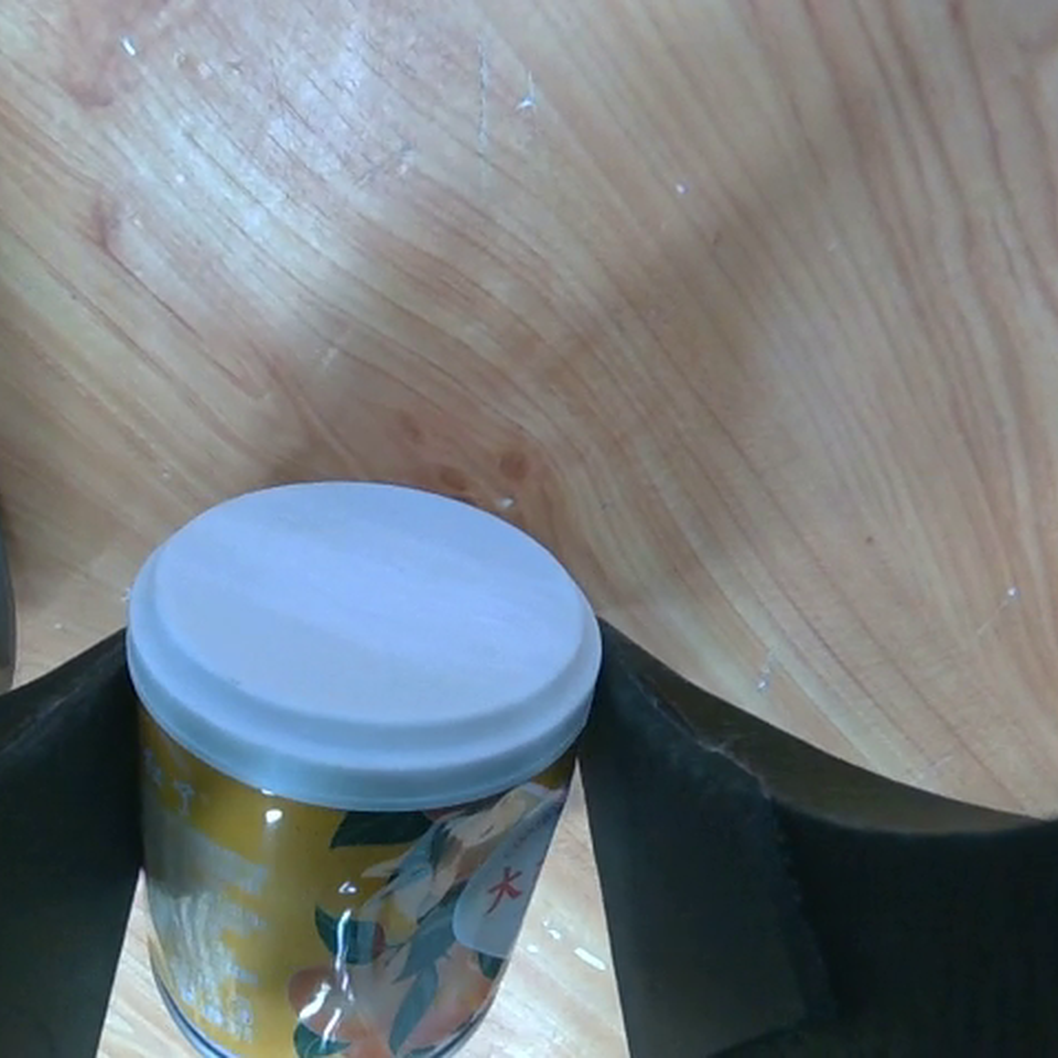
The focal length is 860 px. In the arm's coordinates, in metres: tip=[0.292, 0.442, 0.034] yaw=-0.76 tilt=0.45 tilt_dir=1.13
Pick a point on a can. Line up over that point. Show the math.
Can: pixel (364, 660)
Where the gripper would land: (373, 635)
Offset right in the picture ≈ 0.006 m
Offset up in the picture ≈ 0.020 m (measured parallel to the ground, though from here the point appears below the landing spot)
Picture right, in the arm's axes = (cos(yaw), sin(yaw)) = (cos(-0.76), sin(-0.76)) = (0.725, -0.689)
Picture up, in the arm's axes = (-sin(yaw), cos(yaw)) = (0.689, 0.725)
Move = offset right × picture right + offset up × picture up = 0.006 × (0.725, -0.689) + 0.020 × (0.689, 0.725) = (0.018, 0.010) m
Target = tip + move = (0.292, 0.442) + (0.018, 0.010) = (0.310, 0.452) m
Distance to move = √(0.018² + 0.010²) = 0.021 m
Lined up before moving (within 0.02 m)? 0.021 ≥ 0.02, so no
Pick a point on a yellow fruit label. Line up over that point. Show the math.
Yellow fruit label: pixel (316, 931)
Where the gripper would land: (373, 635)
Offset right in the picture ≈ 0.003 m
Offset up in the picture ≈ -0.011 m
Picture right, in the arm's axes = (cos(yaw), sin(yaw)) = (cos(-0.76), sin(-0.76)) = (0.725, -0.689)
Picture up, in the arm's axes = (-sin(yaw), cos(yaw)) = (0.689, 0.725)
Move = offset right × picture right + offset up × picture up = 0.003 × (0.725, -0.689) + (-0.011) × (0.689, 0.725) = (-0.005, -0.010) m
Target = tip + move = (0.292, 0.442) + (-0.005, -0.010) = (0.287, 0.432) m
Distance to move = √((-0.005)² + (-0.010)²) = 0.011 m
Lined up before moving (within 0.02 m)? 0.011 < 0.02, so yes
